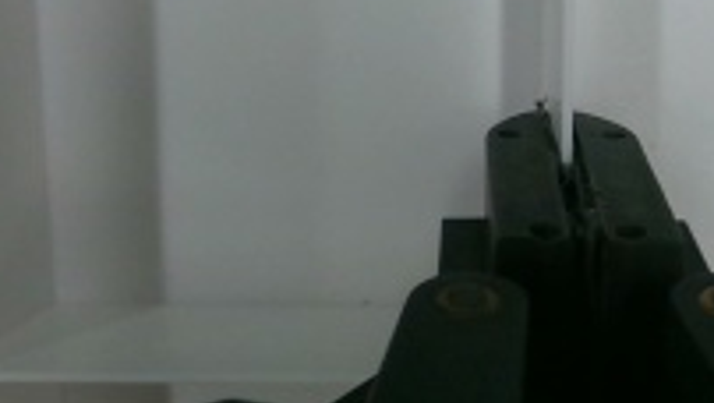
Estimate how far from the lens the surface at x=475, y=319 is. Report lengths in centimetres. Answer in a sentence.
The distance between the lens and the surface at x=475, y=319 is 7.6cm.
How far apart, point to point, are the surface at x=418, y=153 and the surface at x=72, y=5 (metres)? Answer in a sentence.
The actual distance between the surface at x=418, y=153 and the surface at x=72, y=5 is close to 0.096m.
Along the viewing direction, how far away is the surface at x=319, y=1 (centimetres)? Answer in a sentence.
The distance from the camera to the surface at x=319, y=1 is 19.7cm.
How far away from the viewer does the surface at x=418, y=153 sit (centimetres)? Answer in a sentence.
The distance from the camera to the surface at x=418, y=153 is 20.0cm.
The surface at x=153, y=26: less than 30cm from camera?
yep
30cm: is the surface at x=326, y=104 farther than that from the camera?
nope
